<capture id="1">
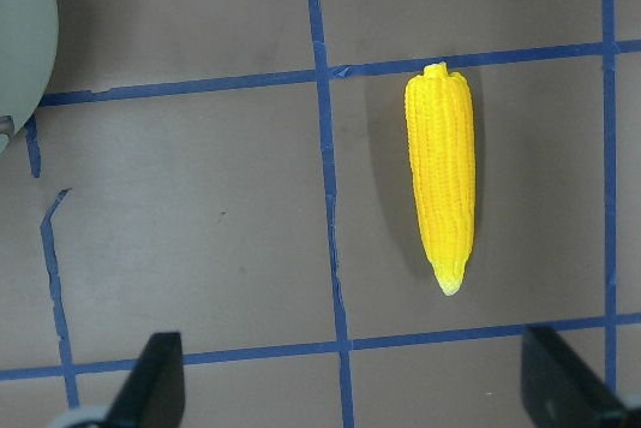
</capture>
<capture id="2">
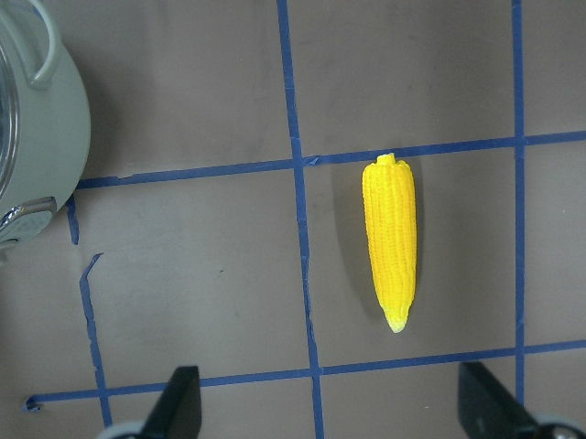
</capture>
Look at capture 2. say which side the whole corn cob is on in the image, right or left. right
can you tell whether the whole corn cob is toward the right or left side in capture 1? right
